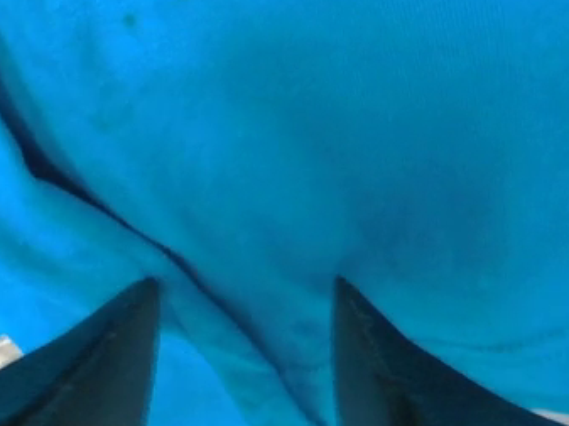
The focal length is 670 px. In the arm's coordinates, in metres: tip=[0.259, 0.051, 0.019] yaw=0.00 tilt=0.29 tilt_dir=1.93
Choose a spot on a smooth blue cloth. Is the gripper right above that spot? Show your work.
Smooth blue cloth: at (451, 61)
Going straight down, the gripper lands at: (241, 297)
Error right in the image ~ 0.038 m
Error up in the image ~ 0.058 m
Image right, in the arm's axes = (cos(yaw), sin(yaw)) = (cos(0.00), sin(0.00)) = (1.000, 0.000)
Image up, in the arm's axes = (-sin(yaw), cos(yaw)) = (0.000, 1.000)
Move = error right * image right + error up * image up = 0.038 * (1.000, 0.000) + 0.058 * (0.000, 1.000) = (0.038, 0.058) m
Goal = tip + move = (0.259, 0.051) + (0.038, 0.058) = (0.297, 0.109) m
Distance to move = sqrt(0.038**2 + 0.058**2) = 0.069 m
Lined up (within 0.02 m)? 0.069 >= 0.02, so no
